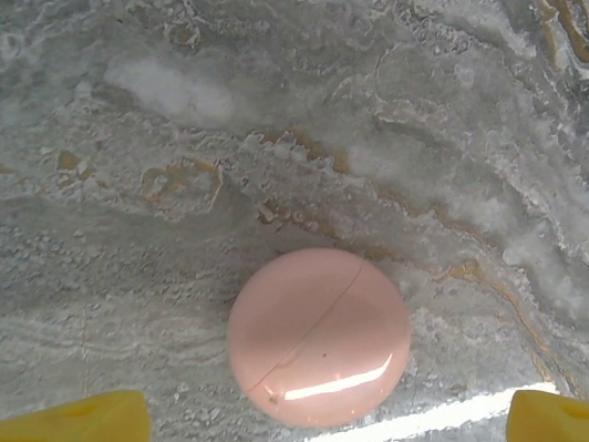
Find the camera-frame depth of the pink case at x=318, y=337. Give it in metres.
0.118 metres
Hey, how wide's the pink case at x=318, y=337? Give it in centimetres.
5.2 centimetres
